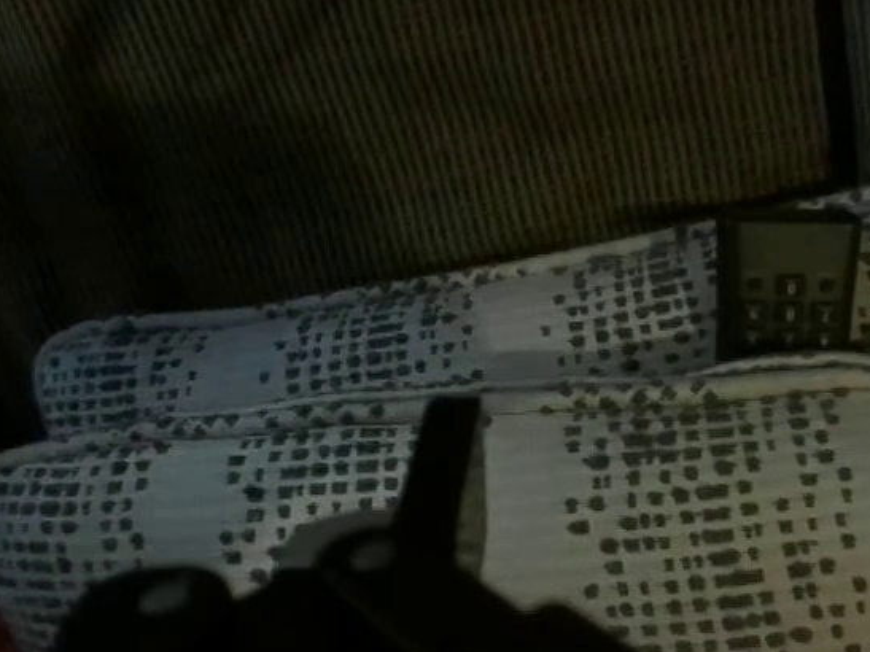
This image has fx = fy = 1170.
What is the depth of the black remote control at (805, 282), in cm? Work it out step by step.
Physical size ≈ 4.9 cm
Edge pixels: (717, 284), (855, 282)
Apparent size = √((855 - 717)² + (284 - 282)²) = 138 px
Depth = focal length × physical size / apparent size = 1170 × 4.9 / 138 = 41.5 cm
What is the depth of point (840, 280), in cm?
41.8
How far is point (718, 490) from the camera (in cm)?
35.5
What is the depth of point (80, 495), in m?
0.41
